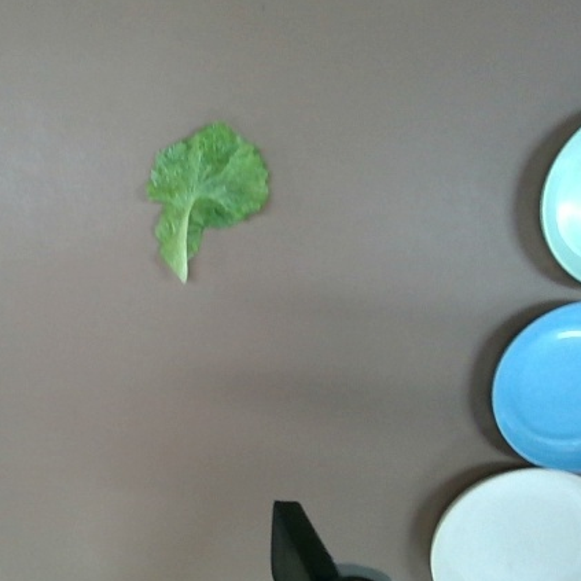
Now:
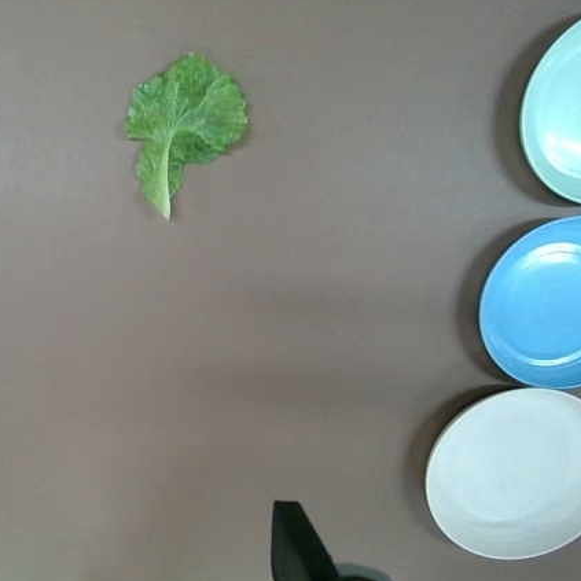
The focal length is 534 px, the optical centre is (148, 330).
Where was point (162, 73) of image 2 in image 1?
[186, 139]
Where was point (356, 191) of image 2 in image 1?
[373, 263]
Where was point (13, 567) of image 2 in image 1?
out of view
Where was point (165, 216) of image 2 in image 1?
[182, 278]
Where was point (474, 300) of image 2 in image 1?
[488, 375]
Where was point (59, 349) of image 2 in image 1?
[70, 401]
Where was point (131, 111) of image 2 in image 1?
[153, 174]
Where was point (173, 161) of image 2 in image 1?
[193, 225]
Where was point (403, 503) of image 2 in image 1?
[406, 573]
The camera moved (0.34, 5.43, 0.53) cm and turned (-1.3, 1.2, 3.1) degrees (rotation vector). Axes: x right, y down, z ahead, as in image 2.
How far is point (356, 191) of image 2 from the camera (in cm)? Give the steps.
Same point in image 1: (373, 263)
Lens distortion: small
Corrected for the turn = (373, 263) rotated by (1.3, -1.2, -3.1) degrees = (356, 240)
Disparity in y = 240 - 191 = 49 px
Pixels from centre = 240 - 330 = -90 px
Depth = (focal length × move down - pixels from centre × move ahead) / disparity = (534 × 5.43 - (-90) × 0.53) / 49 = (2899.62 - (-47.7)) / 49 = 2947.32 / 49 = 60.1 cm
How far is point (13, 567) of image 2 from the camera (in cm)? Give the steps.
Same point in image 1: out of view, so can't triangulate
Estimated depth ≈ 71.7 cm
